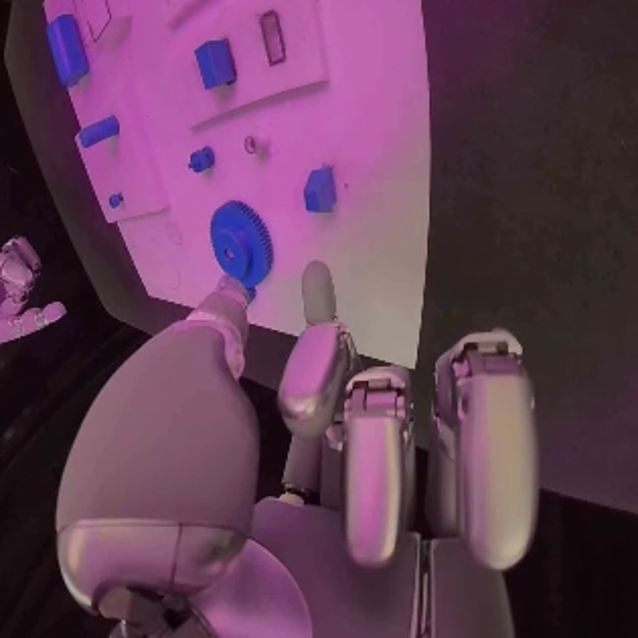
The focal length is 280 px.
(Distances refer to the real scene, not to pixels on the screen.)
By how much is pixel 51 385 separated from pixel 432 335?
1.175m

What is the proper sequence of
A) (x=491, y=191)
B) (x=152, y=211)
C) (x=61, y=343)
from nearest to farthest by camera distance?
1. (x=491, y=191)
2. (x=152, y=211)
3. (x=61, y=343)

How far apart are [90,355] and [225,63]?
1.031 m

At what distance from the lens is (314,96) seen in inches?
5.51

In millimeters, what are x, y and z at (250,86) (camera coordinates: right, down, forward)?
(-37, -113, 142)

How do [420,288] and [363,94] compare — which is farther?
[420,288]

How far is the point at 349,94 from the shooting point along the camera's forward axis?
0.132 metres

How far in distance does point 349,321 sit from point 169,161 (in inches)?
7.56

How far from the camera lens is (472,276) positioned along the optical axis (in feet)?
0.515

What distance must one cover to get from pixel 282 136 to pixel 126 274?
1.150ft

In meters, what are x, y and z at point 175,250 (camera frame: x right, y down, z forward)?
(-0.155, -0.063, 0.273)

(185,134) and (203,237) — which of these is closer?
(185,134)

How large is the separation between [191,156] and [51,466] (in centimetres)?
82.8

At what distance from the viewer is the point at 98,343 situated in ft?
2.698

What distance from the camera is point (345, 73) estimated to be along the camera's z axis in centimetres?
12.7

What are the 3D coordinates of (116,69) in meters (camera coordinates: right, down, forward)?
(-0.173, -0.189, 0.170)

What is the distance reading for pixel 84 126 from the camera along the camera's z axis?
0.741 ft

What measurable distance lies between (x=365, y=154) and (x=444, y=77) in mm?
55

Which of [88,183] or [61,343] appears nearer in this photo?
[88,183]

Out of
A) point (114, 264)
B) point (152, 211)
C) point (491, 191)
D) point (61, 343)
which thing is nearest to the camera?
point (491, 191)

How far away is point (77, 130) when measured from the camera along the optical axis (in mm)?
243

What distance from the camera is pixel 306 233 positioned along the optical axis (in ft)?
0.636

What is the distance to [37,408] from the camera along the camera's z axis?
2.037 ft
